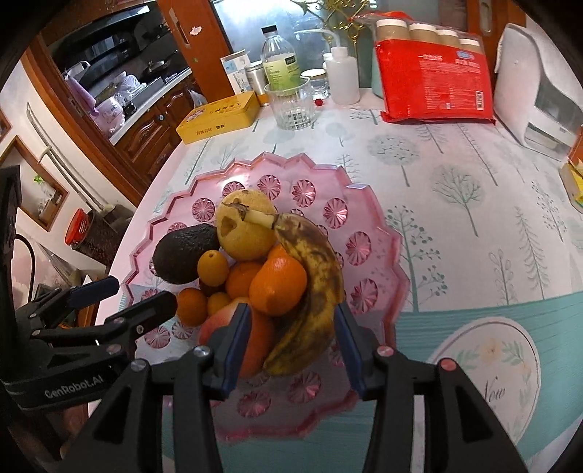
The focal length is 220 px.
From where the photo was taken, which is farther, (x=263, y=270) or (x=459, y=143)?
(x=459, y=143)

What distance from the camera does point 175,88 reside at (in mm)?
1109

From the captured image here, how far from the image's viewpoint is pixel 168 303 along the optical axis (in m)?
0.125

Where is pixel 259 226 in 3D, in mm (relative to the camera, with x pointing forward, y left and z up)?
(197, 29, 21)

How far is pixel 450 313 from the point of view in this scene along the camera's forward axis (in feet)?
0.582

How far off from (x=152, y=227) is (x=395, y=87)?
0.421 metres

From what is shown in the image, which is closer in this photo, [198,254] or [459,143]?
[198,254]

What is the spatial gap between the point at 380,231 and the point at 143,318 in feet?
0.567

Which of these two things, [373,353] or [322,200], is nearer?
[373,353]

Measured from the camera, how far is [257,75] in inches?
14.88

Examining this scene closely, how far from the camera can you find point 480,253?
0.636ft

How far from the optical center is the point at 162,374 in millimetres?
64

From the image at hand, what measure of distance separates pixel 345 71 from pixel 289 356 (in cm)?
46.9

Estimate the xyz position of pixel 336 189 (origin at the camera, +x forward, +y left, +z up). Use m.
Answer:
(0.203, -0.042, 0.058)

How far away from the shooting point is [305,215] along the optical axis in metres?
0.232

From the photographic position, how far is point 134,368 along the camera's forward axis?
2.34 inches

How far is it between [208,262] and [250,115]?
0.362 meters
